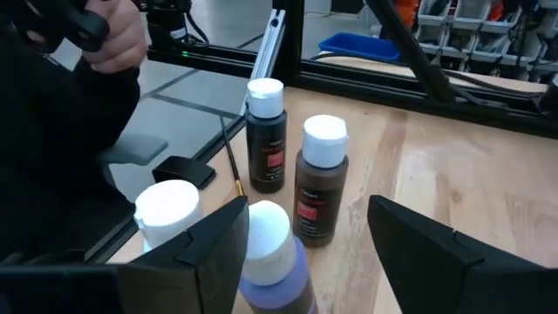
Input: A graduated filter darkens the photo progressively toward its top edge. Which of the dark bottle seen at <266, 114> or the purple bottle seen at <275, 283> gets darkened more?
[1] the dark bottle
[2] the purple bottle
Output: [1]
Input: Would a camera move just long enough to touch the purple bottle seen at <275, 283> be too short to touch the dark bottle seen at <266, 114>?
[1] yes
[2] no
Output: [1]
Input: If the camera moved only as far as the purple bottle seen at <275, 283> is away, would it still fall short of the dark bottle seen at <266, 114>?
[1] no
[2] yes
Output: [2]
